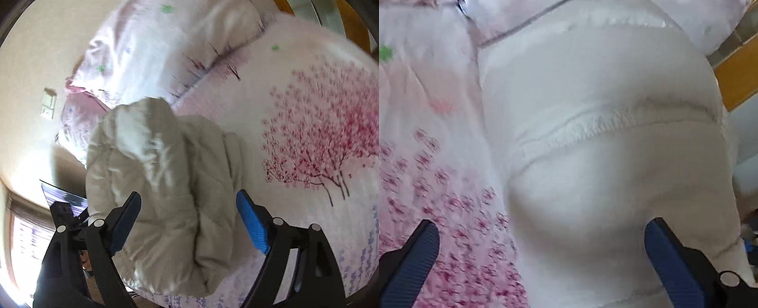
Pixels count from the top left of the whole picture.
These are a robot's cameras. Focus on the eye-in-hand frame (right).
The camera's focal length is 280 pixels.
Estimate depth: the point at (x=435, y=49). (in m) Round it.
About 0.25 m from the camera.
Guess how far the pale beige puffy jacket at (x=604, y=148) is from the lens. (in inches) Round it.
Maybe 6 in.
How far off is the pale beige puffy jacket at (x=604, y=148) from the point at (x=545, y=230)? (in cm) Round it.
~5 cm
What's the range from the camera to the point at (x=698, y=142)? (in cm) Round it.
I'd estimate 15 cm.
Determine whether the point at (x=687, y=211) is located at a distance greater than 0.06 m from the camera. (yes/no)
yes
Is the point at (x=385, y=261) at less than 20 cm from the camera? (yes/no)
yes
